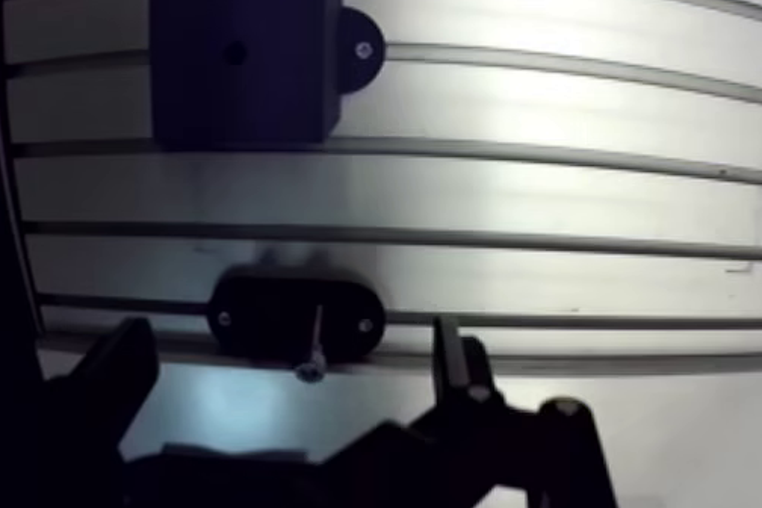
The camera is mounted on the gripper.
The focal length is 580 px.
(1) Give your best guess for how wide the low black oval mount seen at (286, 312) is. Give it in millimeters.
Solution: About 56 mm
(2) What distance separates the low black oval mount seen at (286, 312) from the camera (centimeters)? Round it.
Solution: About 32 cm
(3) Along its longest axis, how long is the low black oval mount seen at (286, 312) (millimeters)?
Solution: About 104 mm
